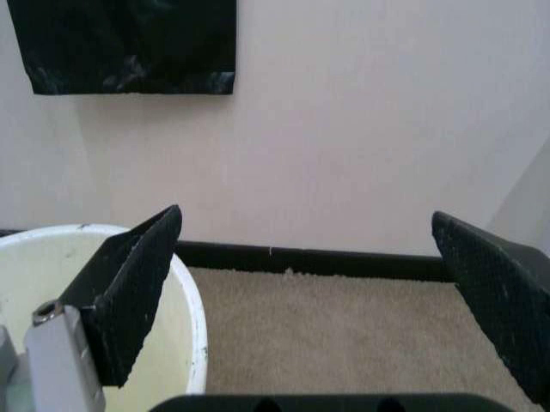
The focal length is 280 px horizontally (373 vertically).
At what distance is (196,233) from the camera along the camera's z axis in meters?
0.630

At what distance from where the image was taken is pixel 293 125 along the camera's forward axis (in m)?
0.536

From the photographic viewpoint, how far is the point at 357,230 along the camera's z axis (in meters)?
0.617

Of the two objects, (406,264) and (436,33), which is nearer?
(436,33)

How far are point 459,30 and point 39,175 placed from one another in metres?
0.834

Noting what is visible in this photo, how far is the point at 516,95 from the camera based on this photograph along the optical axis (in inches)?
19.90

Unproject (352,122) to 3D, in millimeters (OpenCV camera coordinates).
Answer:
(158, -121, 531)

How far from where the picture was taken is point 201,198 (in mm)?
597

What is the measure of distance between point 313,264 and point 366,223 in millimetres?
138

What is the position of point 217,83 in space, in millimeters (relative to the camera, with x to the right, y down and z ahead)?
(-93, -164, 493)

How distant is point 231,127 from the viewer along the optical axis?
0.540m

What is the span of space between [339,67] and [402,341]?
40.9 cm

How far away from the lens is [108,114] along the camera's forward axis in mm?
533

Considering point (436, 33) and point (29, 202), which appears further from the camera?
point (29, 202)

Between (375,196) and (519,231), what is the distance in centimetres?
33.9

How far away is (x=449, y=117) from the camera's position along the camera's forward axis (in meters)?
0.522

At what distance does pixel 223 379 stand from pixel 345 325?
24.9 centimetres

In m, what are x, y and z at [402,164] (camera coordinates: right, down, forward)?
(0.268, -0.064, 0.558)

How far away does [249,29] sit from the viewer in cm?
47.8

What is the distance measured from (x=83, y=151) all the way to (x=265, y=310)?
441mm
